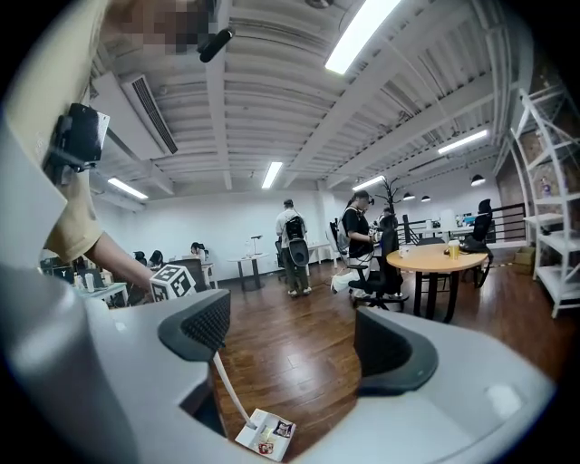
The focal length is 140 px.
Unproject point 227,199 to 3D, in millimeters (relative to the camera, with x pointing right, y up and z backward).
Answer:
(-1784, 805, -3588)

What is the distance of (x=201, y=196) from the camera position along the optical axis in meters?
3.338

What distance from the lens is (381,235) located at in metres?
1.169

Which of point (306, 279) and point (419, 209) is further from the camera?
point (419, 209)

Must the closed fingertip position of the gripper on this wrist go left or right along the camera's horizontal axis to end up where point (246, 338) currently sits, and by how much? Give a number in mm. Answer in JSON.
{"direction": "left", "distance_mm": 495}

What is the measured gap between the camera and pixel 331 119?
1.735 meters

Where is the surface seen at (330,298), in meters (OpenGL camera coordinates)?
(0.606, -1.101, -1.969)

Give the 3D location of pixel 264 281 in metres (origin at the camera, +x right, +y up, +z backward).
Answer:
(-0.684, -1.318, -3.245)

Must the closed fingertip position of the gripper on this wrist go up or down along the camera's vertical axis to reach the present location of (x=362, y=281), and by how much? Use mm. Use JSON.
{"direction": "down", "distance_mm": 514}

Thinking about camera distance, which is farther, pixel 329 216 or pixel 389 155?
pixel 329 216

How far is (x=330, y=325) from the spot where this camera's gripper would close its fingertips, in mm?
1667

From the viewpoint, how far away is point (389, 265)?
1.173 meters

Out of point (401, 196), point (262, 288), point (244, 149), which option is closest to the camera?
point (244, 149)

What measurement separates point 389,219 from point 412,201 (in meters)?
4.247

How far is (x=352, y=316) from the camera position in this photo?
139.7 cm

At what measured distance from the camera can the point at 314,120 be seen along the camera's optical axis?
6.353ft

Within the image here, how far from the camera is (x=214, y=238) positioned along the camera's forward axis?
132.99 inches

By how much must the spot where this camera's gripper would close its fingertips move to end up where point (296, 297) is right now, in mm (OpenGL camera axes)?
(95, -1128, -2080)

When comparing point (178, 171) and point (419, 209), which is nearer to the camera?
point (178, 171)

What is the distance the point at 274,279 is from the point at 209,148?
3232mm

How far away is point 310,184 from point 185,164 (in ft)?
12.100

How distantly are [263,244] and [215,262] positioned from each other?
140.7cm

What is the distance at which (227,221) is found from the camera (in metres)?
3.544

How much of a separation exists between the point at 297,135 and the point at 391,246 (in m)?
2.385

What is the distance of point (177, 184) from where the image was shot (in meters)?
3.103

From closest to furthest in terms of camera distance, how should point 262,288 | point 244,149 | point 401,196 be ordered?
point 244,149, point 262,288, point 401,196

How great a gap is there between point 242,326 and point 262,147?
3.044 metres
